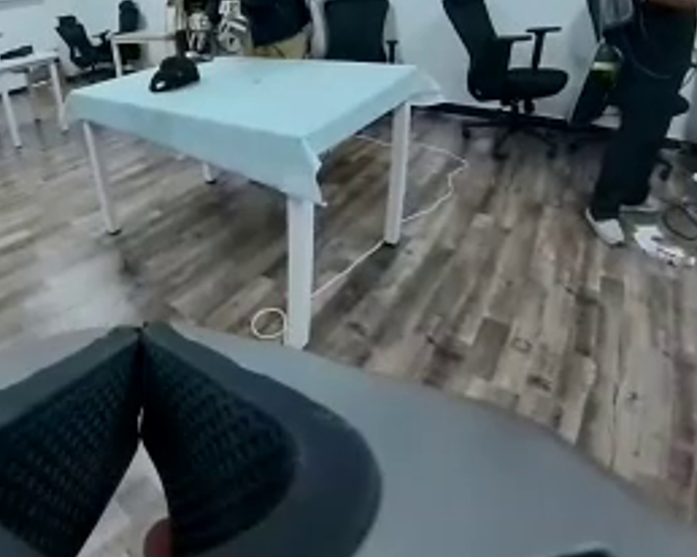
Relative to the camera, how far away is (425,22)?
2.971 meters

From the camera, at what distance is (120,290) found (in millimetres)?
1501

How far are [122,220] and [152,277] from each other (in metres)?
0.524

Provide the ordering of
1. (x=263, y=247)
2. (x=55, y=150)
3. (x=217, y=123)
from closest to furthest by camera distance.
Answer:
(x=217, y=123)
(x=263, y=247)
(x=55, y=150)

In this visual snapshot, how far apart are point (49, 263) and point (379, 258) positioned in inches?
57.12

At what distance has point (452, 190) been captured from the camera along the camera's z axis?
2.347 metres

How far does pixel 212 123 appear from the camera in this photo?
1023mm

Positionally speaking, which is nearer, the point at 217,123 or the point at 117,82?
the point at 217,123

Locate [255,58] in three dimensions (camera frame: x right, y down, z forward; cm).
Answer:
(-36.7, -99.6, 169.8)

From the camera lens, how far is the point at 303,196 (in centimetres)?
100.1

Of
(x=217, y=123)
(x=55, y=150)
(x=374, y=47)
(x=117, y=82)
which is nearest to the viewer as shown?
(x=217, y=123)

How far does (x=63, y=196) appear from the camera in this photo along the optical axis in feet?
6.553

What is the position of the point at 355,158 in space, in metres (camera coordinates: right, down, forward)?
(0.069, -0.730, 2.621)

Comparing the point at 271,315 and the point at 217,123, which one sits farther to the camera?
the point at 271,315

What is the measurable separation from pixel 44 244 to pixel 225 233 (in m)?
0.906

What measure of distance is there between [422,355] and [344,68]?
1.031 meters

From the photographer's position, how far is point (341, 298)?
1.651 meters

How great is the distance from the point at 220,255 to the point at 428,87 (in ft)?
3.544

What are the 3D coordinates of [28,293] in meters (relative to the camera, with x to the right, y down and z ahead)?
(-1.254, 0.158, 1.381)

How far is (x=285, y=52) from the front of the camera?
5.848ft

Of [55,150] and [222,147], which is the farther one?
[55,150]

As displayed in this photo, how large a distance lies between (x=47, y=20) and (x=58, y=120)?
2480 millimetres

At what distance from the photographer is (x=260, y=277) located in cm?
169.0
